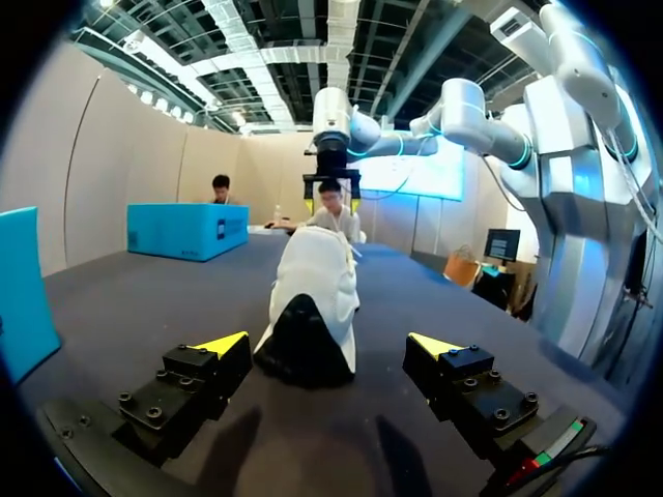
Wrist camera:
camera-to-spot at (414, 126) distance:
0.72 m
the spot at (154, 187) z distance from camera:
1.67 m
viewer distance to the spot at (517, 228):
2.19 m
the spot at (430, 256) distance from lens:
1.56 m
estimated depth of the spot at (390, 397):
0.15 m
